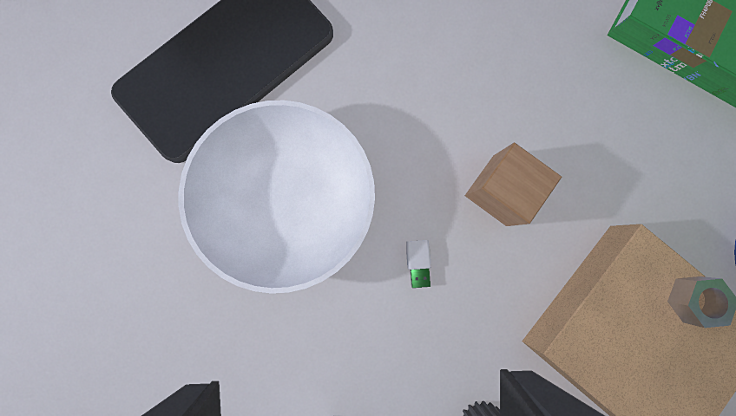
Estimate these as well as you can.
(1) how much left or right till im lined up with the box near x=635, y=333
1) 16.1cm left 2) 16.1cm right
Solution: 2) 16.1cm right
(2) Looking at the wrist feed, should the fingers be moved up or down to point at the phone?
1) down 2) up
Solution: 2) up
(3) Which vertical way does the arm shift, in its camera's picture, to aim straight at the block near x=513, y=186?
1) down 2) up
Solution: 2) up
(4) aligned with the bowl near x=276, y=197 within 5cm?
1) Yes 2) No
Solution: 2) No
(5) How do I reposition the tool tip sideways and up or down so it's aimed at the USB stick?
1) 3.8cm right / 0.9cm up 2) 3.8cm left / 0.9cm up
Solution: 1) 3.8cm right / 0.9cm up
